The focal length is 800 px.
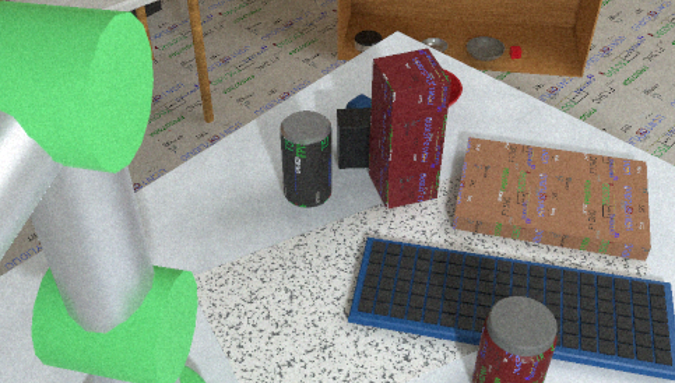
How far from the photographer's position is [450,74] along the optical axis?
1.25m

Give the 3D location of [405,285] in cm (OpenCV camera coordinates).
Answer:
(8.1, 11.3, 97.1)

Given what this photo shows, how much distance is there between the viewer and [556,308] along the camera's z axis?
0.95 meters

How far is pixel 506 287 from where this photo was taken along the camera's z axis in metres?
0.97

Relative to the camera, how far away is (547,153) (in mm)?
1131

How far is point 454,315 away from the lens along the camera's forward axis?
0.94 m

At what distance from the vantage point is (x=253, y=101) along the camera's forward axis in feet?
7.63

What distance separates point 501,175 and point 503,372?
1.141 feet

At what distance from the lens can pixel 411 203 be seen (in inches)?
42.98

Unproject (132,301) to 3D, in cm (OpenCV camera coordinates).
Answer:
(-16.9, 9.0, 64.6)

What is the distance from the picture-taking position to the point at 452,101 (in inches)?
48.39

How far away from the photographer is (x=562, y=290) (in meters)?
0.97

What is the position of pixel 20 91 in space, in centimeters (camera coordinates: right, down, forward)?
(-19.3, -6.1, 47.2)

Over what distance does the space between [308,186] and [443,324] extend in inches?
10.10
